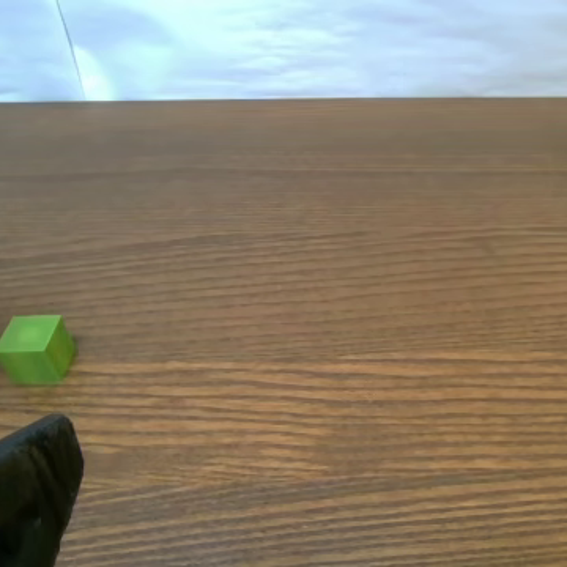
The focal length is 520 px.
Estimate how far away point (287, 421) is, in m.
0.261
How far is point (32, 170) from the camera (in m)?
0.455
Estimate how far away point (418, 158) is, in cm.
47.5
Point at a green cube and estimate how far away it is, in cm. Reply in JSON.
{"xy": [35, 348], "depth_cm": 26.7}
